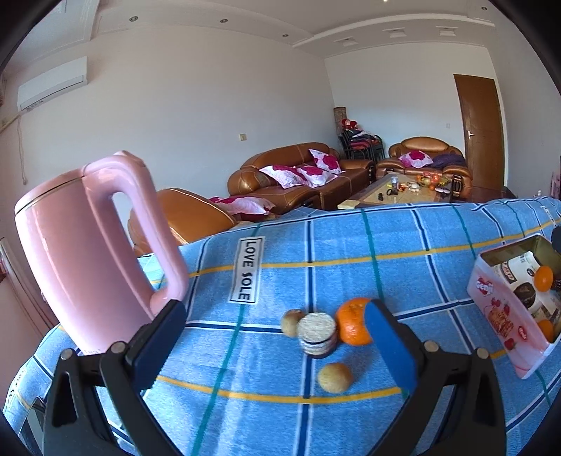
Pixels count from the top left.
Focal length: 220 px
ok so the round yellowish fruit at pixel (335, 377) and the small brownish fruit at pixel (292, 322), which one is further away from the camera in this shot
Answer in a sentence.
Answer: That's the small brownish fruit.
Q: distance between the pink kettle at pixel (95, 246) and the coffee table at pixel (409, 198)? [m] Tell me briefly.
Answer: Close to 1.69 m.
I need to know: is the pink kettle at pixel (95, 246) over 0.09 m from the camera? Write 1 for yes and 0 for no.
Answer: 1
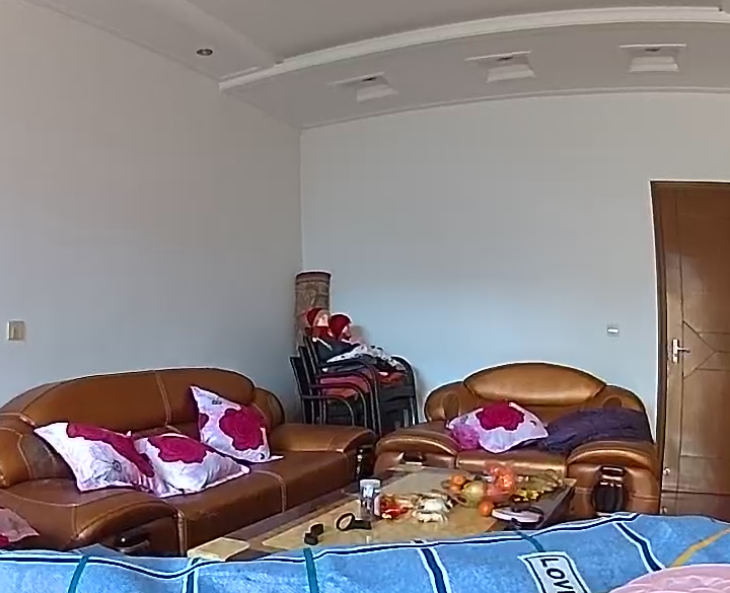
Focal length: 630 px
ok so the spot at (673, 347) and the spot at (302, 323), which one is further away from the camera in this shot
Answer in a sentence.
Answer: That's the spot at (302, 323).
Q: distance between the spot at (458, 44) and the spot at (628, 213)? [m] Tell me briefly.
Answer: Close to 1.59 m.
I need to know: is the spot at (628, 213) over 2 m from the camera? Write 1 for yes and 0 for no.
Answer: 1
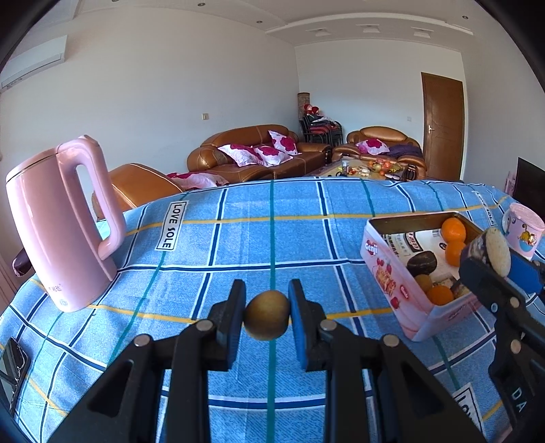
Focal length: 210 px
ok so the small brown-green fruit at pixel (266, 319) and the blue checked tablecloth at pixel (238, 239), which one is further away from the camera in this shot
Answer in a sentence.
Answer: That's the blue checked tablecloth.
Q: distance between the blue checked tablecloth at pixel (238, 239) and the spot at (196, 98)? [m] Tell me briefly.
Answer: Close to 2.61 m.
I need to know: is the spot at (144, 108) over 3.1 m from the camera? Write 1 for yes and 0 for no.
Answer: 0
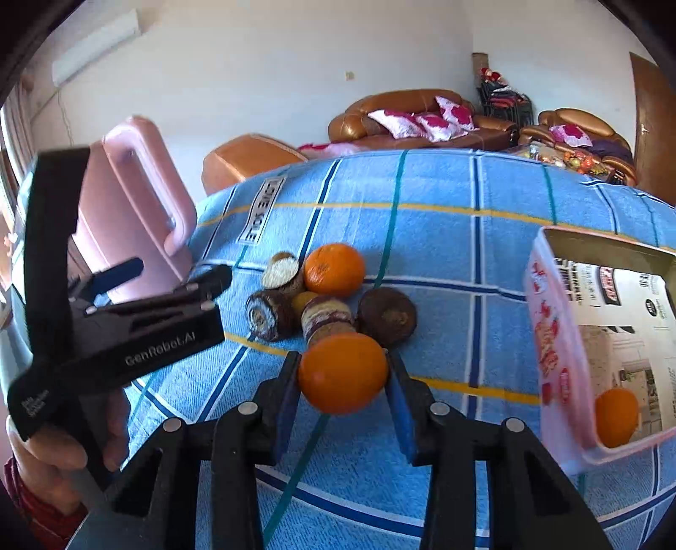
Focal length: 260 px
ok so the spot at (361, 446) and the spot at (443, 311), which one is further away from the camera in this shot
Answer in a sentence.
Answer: That's the spot at (443, 311).
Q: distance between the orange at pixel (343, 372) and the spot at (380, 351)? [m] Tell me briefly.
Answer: Close to 0.02 m.
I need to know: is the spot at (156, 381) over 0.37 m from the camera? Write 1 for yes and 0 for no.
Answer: 0
